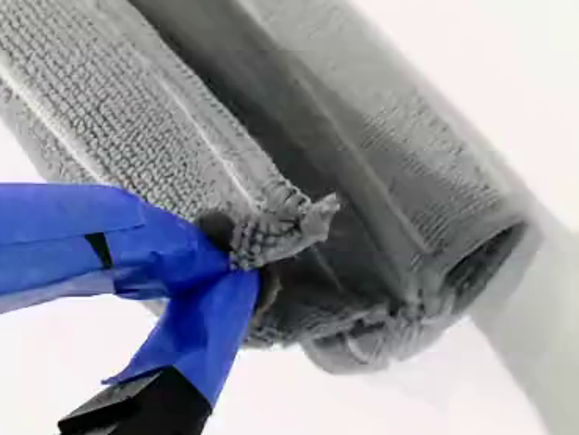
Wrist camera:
Compared with the surface at <207, 195>, is the surface at <433, 87> closer to the camera? Answer in JSON.
=> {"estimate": false}
What's the distance from my viewpoint to the surface at <407, 66>? In mm, please. Answer in JSON.
=> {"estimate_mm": 192}
What depth does the camera see the surface at <517, 432> at? In mm, please. Answer in JSON.
=> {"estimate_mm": 192}
The surface at <436, 421> closer than the surface at <573, 33>? Answer in JSON.
=> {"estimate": false}
How far away from the viewer does the surface at <507, 261> sit? In mm, please. Answer in JSON.
=> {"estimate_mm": 184}
how far between the surface at <517, 432> and the surface at <436, 421>
In mm, please. Answer in JSON.
=> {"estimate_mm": 27}
